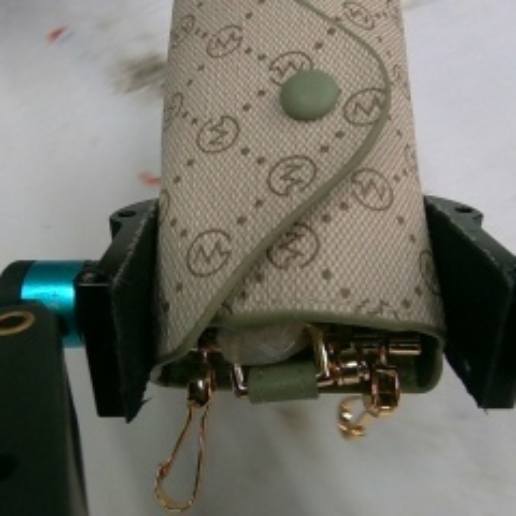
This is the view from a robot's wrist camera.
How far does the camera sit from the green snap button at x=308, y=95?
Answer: About 0.091 metres
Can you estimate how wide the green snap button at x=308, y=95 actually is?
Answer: About 0.011 metres
